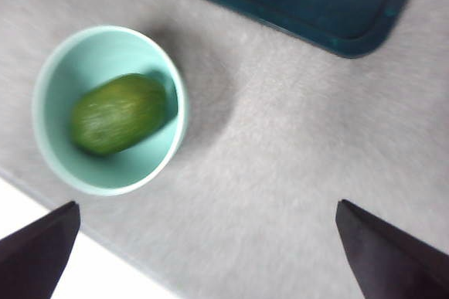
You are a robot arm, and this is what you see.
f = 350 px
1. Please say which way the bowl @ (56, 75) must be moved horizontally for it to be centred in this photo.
right
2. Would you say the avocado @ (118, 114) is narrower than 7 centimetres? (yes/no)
yes
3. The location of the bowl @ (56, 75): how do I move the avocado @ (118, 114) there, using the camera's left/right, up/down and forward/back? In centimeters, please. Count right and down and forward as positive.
(-5.1, -3.1, 1.3)
